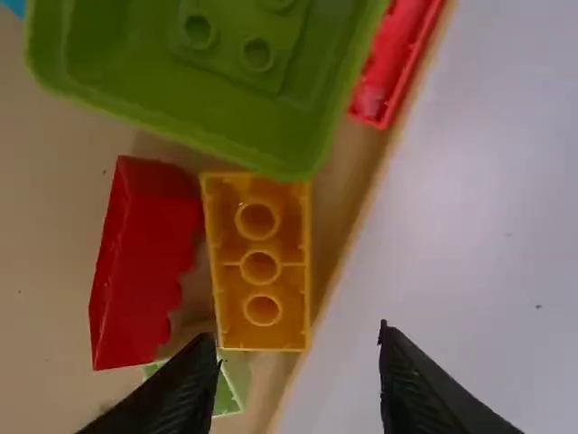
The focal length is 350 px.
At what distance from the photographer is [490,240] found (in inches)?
5.31

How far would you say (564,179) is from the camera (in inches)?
4.94

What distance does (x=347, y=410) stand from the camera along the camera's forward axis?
0.168 metres

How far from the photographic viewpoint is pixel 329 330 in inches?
5.99

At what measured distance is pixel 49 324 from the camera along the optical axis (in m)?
0.155

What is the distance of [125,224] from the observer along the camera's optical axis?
101mm

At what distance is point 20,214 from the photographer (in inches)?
5.40

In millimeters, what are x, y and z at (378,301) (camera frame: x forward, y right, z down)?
(146, 34, 34)

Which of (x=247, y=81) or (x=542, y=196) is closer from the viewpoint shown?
(x=247, y=81)

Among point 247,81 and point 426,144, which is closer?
point 247,81

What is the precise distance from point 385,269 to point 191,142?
9.4cm

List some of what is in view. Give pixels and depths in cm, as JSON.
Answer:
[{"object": "orange-yellow block", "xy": [260, 312], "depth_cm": 12.2}, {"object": "green container", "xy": [209, 100], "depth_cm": 8.6}, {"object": "red block", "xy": [140, 262], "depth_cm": 10.9}, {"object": "light green block", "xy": [233, 384], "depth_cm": 13.1}]

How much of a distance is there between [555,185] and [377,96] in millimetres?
77

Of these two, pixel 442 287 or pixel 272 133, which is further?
pixel 442 287

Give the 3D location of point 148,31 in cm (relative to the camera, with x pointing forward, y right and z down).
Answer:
(8.8, -3.7, -4.8)

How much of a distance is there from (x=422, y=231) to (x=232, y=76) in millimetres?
88

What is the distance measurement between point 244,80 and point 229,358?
3.84 inches

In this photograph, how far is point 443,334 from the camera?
15.0 centimetres
